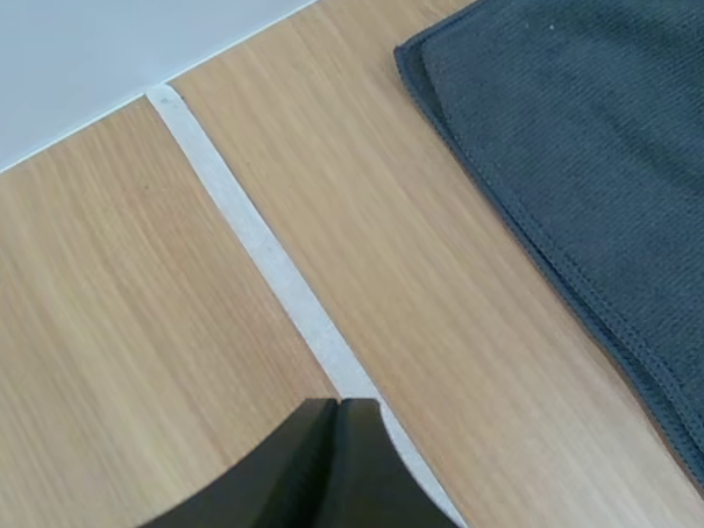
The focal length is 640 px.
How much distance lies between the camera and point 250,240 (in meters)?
0.244

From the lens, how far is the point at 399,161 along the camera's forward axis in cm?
24.9

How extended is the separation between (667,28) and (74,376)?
0.269 metres

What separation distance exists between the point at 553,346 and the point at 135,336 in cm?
15.2

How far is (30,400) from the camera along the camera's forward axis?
0.771 ft

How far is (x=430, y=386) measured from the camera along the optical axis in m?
0.228

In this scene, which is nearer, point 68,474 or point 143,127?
point 68,474

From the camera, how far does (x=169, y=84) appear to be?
0.261 metres

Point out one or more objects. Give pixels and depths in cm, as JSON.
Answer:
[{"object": "white tape strip", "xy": [266, 268], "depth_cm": 24.1}]

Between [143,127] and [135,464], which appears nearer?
[135,464]

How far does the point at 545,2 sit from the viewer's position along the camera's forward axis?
0.262 metres

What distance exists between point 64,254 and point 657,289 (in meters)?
0.221

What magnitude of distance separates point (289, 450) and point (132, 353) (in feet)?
0.506

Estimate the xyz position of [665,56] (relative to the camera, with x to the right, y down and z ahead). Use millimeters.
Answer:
(129, -86, 253)

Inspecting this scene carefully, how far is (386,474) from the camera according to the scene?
0.092 m

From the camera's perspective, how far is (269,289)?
0.239 m

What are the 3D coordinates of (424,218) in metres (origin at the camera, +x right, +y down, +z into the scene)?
(0.028, -0.017, 0.243)
